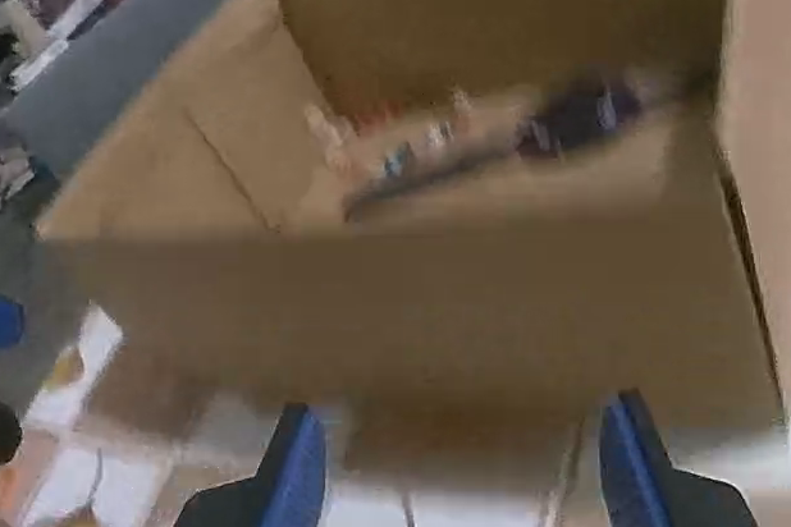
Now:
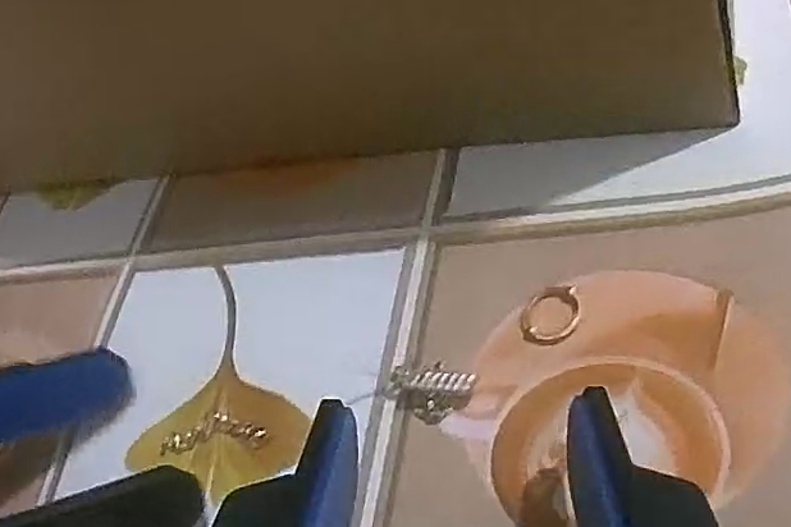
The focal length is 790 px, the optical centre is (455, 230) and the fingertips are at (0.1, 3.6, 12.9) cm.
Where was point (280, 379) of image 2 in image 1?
out of view
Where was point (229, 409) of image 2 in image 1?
out of view
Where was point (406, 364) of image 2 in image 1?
out of view
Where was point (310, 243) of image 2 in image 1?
[472, 491]
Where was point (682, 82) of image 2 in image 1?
[742, 394]
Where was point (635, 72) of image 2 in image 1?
[707, 383]
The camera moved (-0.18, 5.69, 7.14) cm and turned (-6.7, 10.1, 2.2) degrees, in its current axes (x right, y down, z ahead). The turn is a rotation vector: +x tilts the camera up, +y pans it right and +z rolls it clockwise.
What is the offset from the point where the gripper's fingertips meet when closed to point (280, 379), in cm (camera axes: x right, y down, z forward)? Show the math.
Same point in image 1: out of view, so can't triangulate
Depth by eye: about 17.7 cm
Right of the camera = (x - centre x) * depth / focal length = (280 - 455) * 17.7 / 790 = -3.9 cm
Down from the camera = (y - centre y) * depth / focal length = (379 - 230) * 17.7 / 790 = 3.3 cm
From the fingertips = (right, down, depth) - fingertips = (-3.9, 3.3, 17.7) - (0.1, 3.6, 12.9) = (-4.0, -0.3, 4.8) cm
Would closing now pinch that exact spot? no
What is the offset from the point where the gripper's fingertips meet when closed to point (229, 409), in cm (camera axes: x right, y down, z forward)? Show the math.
Same point in image 1: out of view, so can't triangulate
Depth by eye: about 17.7 cm
Right of the camera: about -5.3 cm
Down from the camera: about 4.2 cm
From the fingertips = (right, down, depth) - fingertips = (-5.3, 4.2, 17.7) - (0.1, 3.6, 12.9) = (-5.4, 0.6, 4.8) cm
Would closing now pinch that exact spot? no
